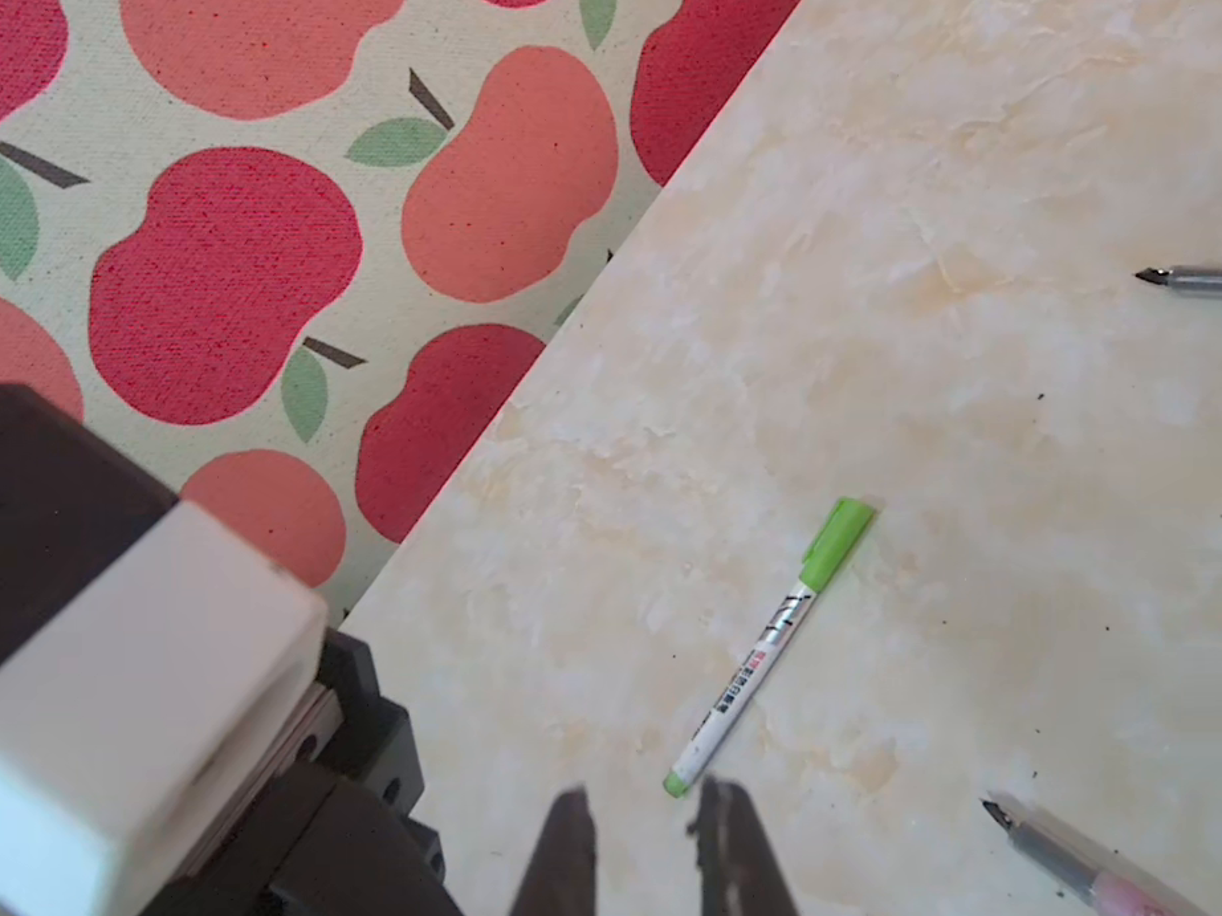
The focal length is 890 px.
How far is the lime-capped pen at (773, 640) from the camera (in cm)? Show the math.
Actual size ~ 13.9 cm
Edges: (677, 797), (859, 502)
Size in the image = sqrt((859 - 677)**2 + (797 - 502)**2) = 347 px
Distance from the camera = focal length * actual size / size in the image = 890 * 13.9 / 347 = 35.7 cm
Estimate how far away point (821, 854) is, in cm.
32.8
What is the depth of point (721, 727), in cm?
37.5
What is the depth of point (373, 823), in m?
0.148
